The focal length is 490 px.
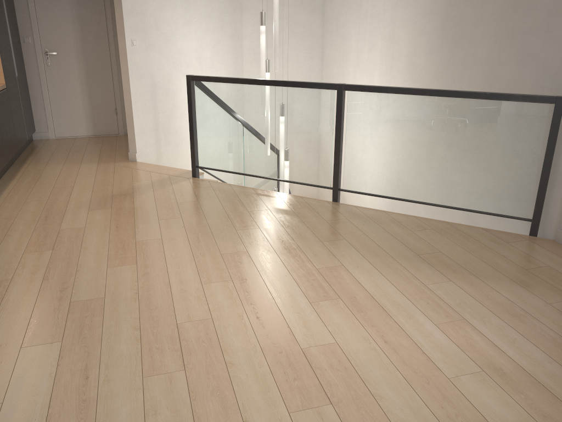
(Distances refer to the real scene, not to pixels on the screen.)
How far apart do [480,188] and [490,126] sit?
47 centimetres

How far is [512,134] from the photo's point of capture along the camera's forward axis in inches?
136

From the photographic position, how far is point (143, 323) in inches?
97.3

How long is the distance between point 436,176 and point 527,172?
2.07 ft

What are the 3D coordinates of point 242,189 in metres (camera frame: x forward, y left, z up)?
(4.58, 0.36, 0.20)

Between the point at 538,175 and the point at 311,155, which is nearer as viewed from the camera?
the point at 538,175

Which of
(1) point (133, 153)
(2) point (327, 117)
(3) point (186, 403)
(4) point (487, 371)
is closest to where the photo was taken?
(3) point (186, 403)

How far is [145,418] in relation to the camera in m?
1.87

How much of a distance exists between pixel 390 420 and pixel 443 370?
422 mm

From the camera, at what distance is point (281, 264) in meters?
3.11

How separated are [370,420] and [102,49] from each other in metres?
6.09

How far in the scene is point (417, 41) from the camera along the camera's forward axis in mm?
4919

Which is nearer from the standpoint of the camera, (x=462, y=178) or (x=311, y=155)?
(x=462, y=178)

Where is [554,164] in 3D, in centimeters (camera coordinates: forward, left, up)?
(344, -193, 33)

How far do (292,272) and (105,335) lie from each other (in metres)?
1.14

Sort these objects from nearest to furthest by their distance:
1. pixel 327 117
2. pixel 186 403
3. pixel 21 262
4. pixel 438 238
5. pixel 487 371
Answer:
pixel 186 403
pixel 487 371
pixel 21 262
pixel 438 238
pixel 327 117

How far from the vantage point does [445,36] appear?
4479 millimetres

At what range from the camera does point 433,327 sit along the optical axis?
8.06 ft

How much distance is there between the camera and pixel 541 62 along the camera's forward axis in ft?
11.4

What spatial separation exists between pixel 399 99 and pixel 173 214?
200cm

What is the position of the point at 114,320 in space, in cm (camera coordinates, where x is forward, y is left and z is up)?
(250, 85, -56)

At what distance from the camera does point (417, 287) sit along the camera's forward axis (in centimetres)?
284

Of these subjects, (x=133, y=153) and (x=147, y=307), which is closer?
(x=147, y=307)
